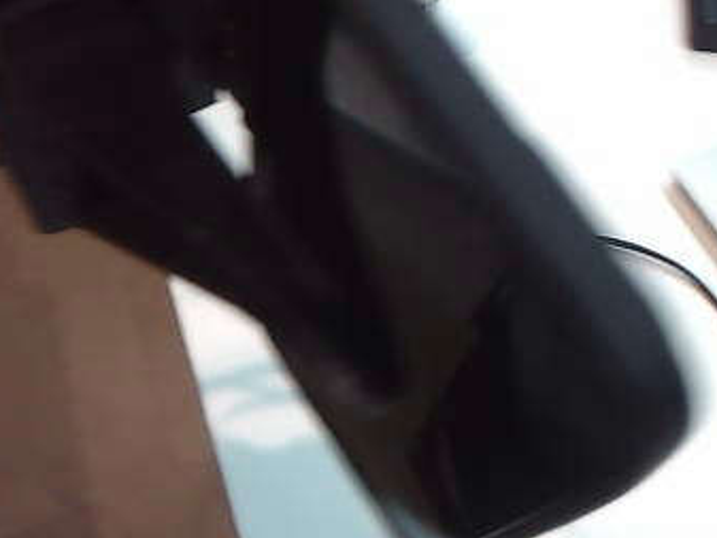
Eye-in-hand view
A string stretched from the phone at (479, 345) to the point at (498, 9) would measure 47.3 cm.
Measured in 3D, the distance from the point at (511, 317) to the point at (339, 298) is 5.5 cm.
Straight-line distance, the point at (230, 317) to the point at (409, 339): 31.3 cm.
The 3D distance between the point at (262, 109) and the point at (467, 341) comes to 5.6 cm.
